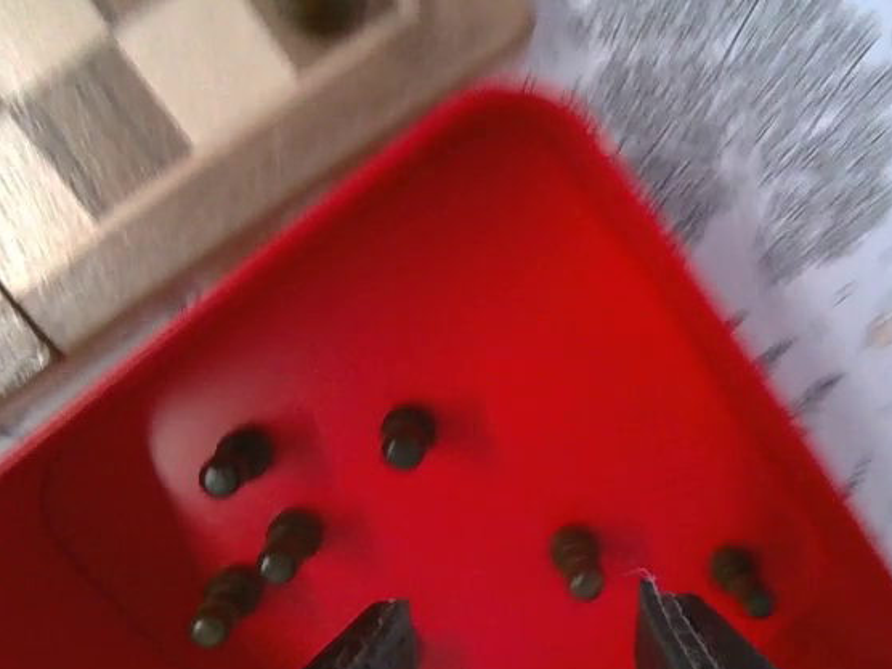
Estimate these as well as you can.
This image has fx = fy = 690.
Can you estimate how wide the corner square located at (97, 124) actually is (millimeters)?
Around 29 millimeters.

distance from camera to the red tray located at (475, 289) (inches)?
Around 7.7 inches.

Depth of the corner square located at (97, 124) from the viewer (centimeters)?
Around 16.0 centimeters.

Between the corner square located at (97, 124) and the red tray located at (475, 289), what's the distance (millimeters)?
Around 99 millimeters.

